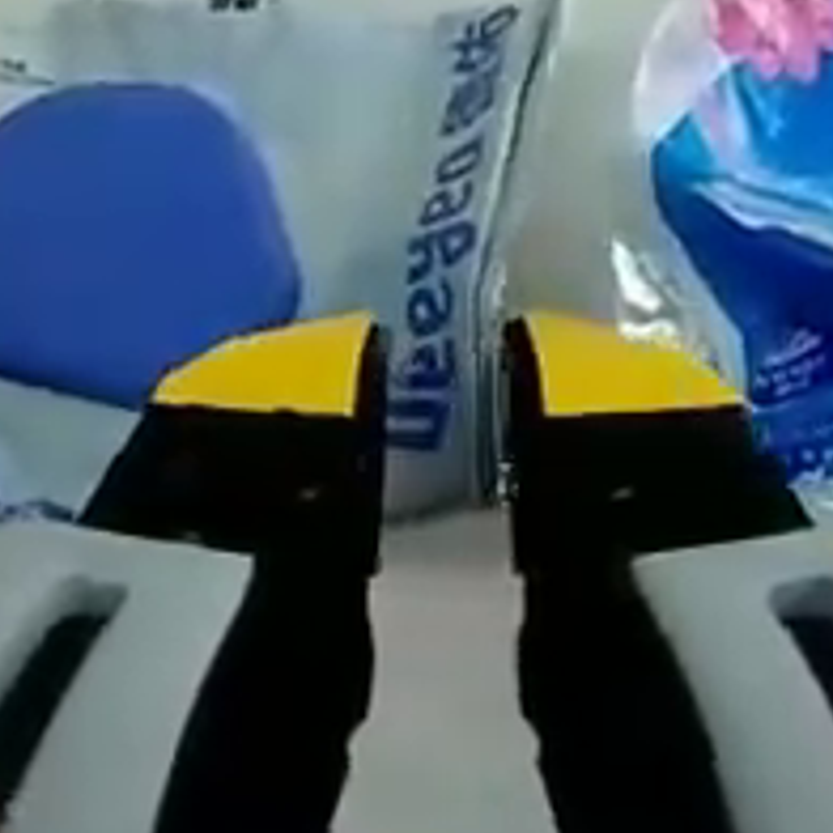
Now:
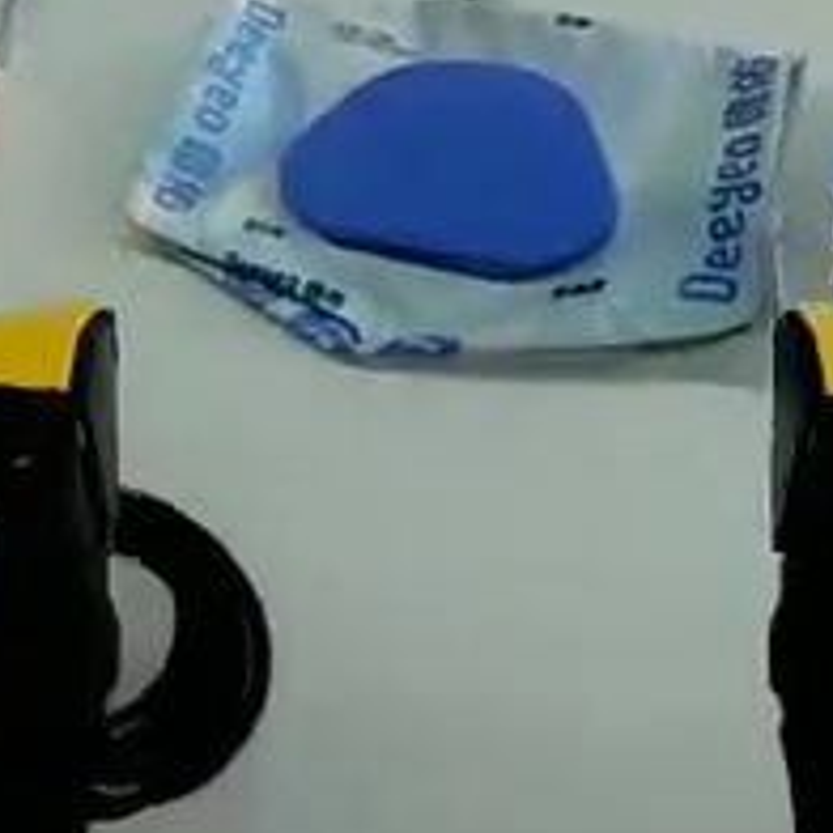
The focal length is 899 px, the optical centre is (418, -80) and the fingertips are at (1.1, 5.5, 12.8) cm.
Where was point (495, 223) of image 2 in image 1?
[131, 321]
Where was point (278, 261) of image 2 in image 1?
out of view
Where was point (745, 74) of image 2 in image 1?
[474, 42]
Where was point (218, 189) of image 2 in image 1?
out of view
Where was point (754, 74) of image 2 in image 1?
[485, 39]
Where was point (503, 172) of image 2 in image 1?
[142, 242]
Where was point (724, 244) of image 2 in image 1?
[429, 340]
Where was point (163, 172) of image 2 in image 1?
out of view
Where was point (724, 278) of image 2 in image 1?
[429, 404]
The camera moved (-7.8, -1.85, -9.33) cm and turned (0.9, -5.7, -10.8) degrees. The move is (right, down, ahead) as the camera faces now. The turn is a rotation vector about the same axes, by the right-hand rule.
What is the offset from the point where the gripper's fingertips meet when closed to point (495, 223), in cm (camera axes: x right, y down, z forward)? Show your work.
In image 1: (131, 321)
Lens distortion: too large to triangulate
Depth by eye ≈ 25.3 cm
Right of the camera ≈ 2.3 cm
Down from the camera ≈ 8.9 cm
From the fingertips = (right, down, depth) - fingertips = (2.3, 8.9, 25.3) - (1.1, 5.5, 12.8) = (1.2, 3.4, 12.5) cm
Is that point where the fingertips would close? no
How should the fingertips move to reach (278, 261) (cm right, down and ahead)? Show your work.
In image 1: out of view, so can't triangulate
Depth by eye ≈ 26.4 cm
Right of the camera ≈ -4.4 cm
Down from the camera ≈ 10.7 cm
From the fingertips = (right, down, depth) - fingertips = (-4.4, 10.7, 26.4) - (1.1, 5.5, 12.8) = (-5.5, 5.2, 13.6) cm
Is that point where the fingertips would close? no
